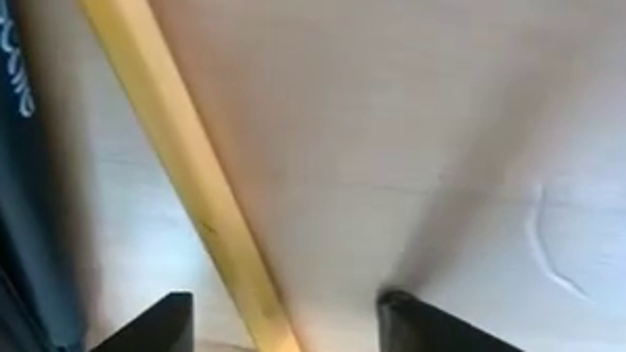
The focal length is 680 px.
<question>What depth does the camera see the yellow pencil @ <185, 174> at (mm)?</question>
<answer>94 millimetres</answer>
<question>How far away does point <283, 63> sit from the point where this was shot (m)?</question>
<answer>0.081 metres</answer>
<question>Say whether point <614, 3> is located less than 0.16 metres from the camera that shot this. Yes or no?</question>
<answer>yes</answer>
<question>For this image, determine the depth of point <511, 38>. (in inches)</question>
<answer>2.9 inches</answer>
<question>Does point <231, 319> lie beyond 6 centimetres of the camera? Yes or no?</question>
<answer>yes</answer>
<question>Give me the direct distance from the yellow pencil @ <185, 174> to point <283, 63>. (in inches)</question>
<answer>0.9 inches</answer>
